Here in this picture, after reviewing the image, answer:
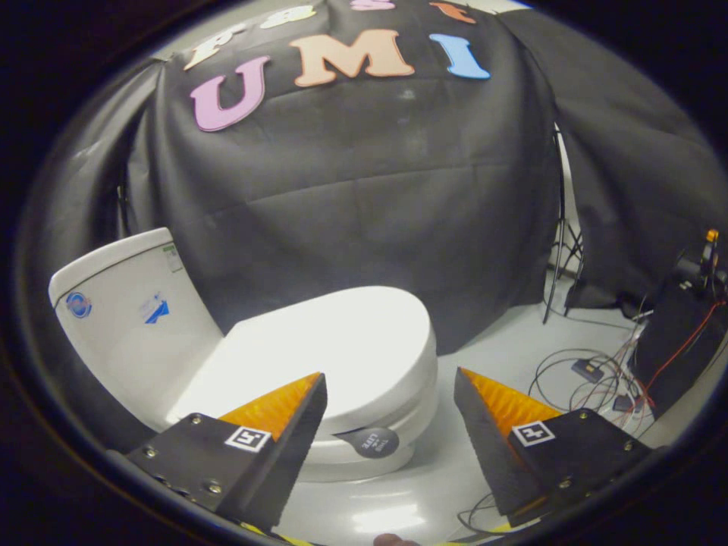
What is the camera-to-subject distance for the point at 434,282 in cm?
70.3

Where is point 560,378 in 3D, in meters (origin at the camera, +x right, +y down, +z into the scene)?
(0.541, 0.337, 0.471)

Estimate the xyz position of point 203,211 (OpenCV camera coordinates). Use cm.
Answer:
(-47.7, -20.7, 60.1)

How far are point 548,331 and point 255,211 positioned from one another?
1034 millimetres

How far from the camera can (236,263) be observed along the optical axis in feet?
2.184

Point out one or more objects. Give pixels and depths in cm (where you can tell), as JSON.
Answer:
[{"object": "pale glossy floor", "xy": [506, 349], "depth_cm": 67.0}, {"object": "white toilet", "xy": [324, 357]}, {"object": "light stand", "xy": [562, 249]}]

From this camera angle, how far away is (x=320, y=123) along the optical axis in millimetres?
534

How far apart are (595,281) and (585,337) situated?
0.900 feet

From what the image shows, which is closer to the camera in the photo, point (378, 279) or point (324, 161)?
point (324, 161)

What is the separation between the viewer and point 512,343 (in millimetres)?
684

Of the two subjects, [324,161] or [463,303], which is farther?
[463,303]

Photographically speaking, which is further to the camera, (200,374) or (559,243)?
(559,243)

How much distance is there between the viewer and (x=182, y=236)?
613mm

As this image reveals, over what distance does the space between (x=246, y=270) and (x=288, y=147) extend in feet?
1.335

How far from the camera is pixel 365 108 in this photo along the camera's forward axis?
1.716 ft

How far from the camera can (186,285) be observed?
47.5cm

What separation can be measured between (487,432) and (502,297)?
81.3cm

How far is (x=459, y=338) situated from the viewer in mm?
777
